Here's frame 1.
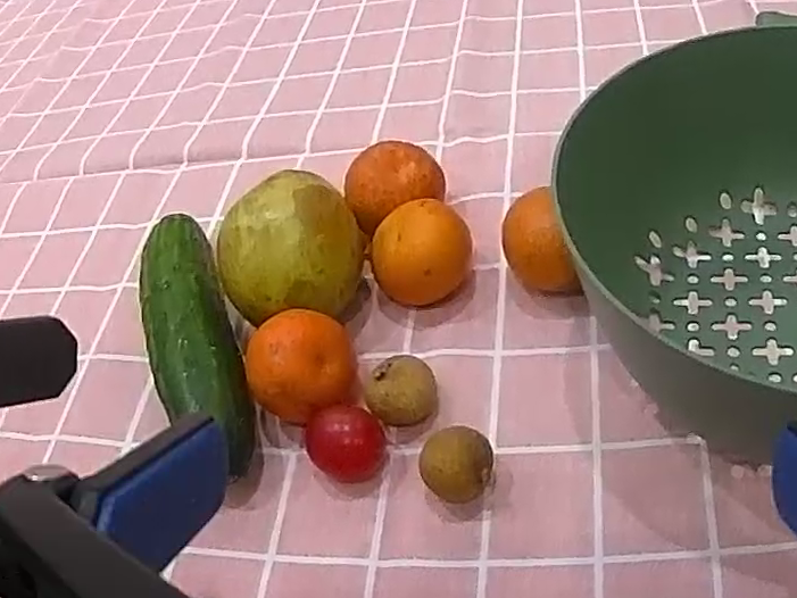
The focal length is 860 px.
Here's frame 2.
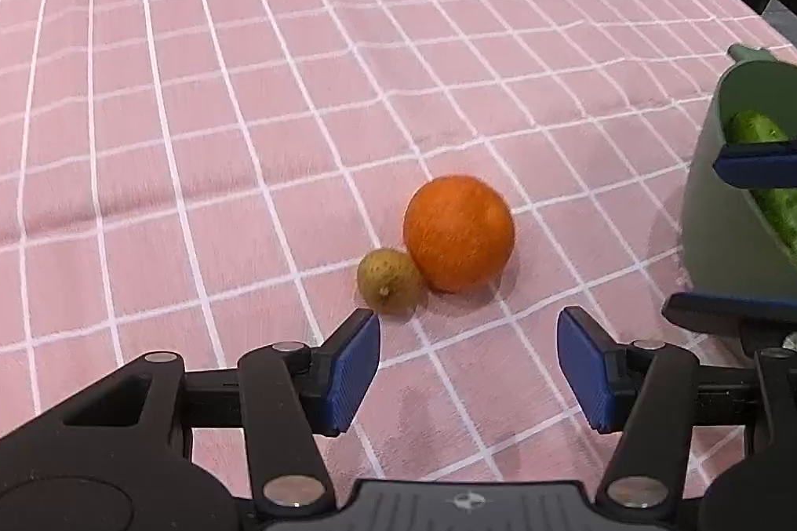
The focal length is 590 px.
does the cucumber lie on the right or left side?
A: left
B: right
B

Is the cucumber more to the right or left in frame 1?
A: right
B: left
B

